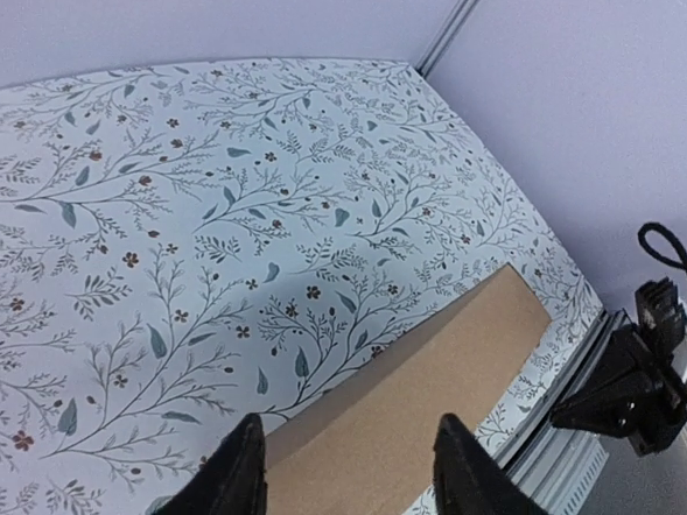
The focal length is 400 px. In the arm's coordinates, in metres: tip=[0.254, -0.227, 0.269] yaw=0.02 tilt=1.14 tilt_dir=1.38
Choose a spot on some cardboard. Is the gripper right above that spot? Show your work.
Cardboard: pixel (355, 456)
Where the gripper would land: (215, 466)
Error right in the image: about 0.045 m
Error up in the image: about 0.003 m
Image right, in the arm's axes = (cos(yaw), sin(yaw)) = (cos(0.02), sin(0.02)) = (1.000, 0.020)
Image up, in the arm's axes = (-sin(yaw), cos(yaw)) = (-0.020, 1.000)
Move = error right * image right + error up * image up = 0.045 * (1.000, 0.020) + 0.003 * (-0.020, 1.000) = (0.045, 0.004) m
Target = tip + move = (0.254, -0.227) + (0.045, 0.004) = (0.299, -0.223) m
Distance to move = sqrt(0.045^2 + 0.004^2) = 0.045 m
Lined up (within 0.02 m)? 0.045 >= 0.02, so no
